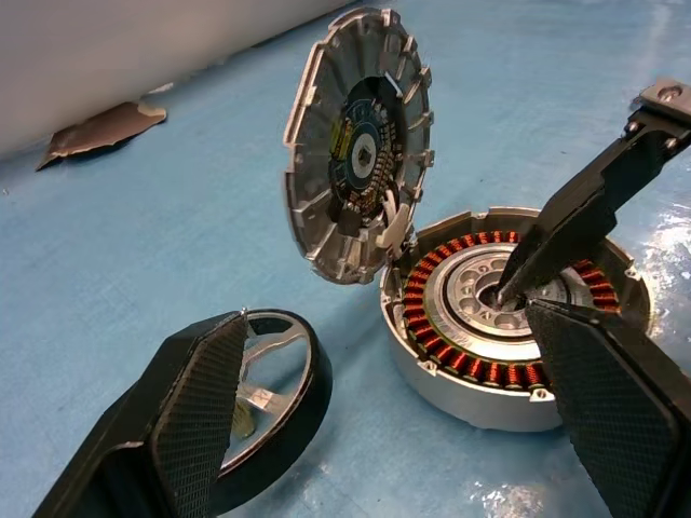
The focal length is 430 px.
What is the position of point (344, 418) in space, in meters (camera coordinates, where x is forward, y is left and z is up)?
(0.162, 0.001, -0.059)

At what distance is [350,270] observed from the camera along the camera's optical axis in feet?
0.491

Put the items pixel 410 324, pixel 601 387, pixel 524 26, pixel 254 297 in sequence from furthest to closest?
1. pixel 524 26
2. pixel 254 297
3. pixel 410 324
4. pixel 601 387

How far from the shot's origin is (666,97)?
0.131 m

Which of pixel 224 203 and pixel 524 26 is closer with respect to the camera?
pixel 224 203

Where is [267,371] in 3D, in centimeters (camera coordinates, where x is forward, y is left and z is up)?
(18.3, 3.5, -4.6)

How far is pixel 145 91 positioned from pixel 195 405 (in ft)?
1.840

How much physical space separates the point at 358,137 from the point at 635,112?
0.090 m

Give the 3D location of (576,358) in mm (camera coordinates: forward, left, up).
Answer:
(84, -45, -19)

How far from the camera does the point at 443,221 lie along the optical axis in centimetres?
18.7

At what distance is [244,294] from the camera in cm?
22.2

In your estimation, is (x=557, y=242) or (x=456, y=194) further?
(x=456, y=194)

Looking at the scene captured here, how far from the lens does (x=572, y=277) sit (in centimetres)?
15.7

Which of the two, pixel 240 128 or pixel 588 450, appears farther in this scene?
pixel 240 128

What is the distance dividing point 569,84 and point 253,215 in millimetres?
272

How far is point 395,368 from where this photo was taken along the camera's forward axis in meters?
0.175

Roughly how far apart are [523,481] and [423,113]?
0.137 meters

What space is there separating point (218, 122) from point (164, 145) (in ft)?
0.181

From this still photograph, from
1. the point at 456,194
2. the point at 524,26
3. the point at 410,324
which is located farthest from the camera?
the point at 524,26

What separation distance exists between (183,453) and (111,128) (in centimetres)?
47.6

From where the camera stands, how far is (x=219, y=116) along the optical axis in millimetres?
416

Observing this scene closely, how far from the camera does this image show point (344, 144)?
13.6 centimetres

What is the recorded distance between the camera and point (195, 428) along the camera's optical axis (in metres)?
0.074
